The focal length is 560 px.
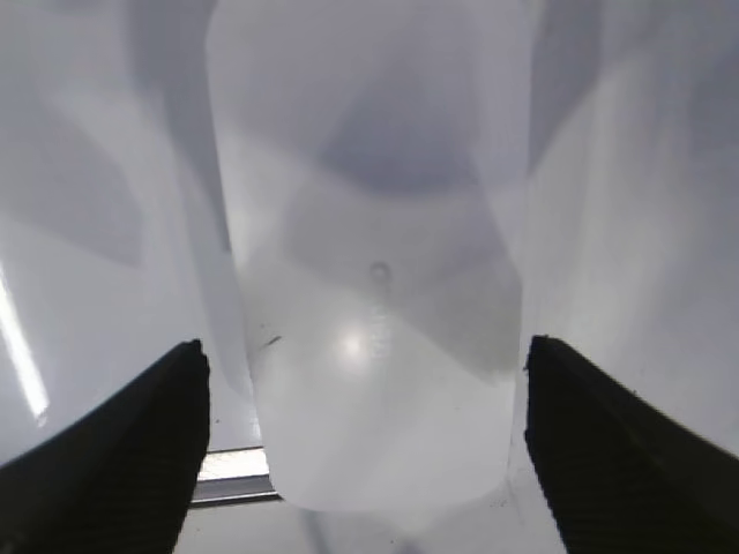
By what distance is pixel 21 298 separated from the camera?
156 millimetres

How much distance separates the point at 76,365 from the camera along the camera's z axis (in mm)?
166

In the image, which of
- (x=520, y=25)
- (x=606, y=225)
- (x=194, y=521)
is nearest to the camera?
(x=520, y=25)

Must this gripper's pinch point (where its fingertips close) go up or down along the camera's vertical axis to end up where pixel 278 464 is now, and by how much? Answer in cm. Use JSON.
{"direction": "down", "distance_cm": 2.7}

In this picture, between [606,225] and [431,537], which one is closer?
[606,225]

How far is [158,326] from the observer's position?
0.535ft

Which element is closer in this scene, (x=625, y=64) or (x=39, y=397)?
(x=625, y=64)

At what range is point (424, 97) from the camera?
0.109 metres

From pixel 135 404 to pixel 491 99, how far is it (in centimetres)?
8.2

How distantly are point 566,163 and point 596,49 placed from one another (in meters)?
0.030

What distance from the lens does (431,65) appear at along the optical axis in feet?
0.352

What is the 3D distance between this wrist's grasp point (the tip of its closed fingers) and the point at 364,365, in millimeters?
9

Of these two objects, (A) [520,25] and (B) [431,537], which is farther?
(B) [431,537]

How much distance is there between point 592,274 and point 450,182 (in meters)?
0.080

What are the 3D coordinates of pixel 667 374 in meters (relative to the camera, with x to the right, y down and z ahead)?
(0.098, 0.039, 0.190)

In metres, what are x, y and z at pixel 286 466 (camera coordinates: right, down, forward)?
(-0.021, 0.053, 0.143)

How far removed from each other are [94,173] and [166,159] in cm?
1.9

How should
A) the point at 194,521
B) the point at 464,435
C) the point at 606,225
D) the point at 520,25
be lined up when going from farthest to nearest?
the point at 194,521
the point at 606,225
the point at 464,435
the point at 520,25

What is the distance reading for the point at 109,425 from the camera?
8.4 centimetres

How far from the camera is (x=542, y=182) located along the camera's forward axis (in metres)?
0.159

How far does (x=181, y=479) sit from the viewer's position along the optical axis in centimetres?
10.3

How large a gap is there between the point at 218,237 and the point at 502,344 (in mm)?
79

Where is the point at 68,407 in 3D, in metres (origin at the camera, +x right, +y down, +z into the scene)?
(-0.091, 0.046, 0.171)

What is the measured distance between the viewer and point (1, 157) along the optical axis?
0.141 metres

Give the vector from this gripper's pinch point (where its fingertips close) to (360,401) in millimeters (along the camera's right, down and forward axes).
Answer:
(-2, 9, 13)

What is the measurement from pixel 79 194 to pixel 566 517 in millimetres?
134

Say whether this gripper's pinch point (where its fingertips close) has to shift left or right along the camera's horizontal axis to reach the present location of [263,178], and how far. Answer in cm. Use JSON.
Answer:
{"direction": "left", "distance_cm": 2.0}
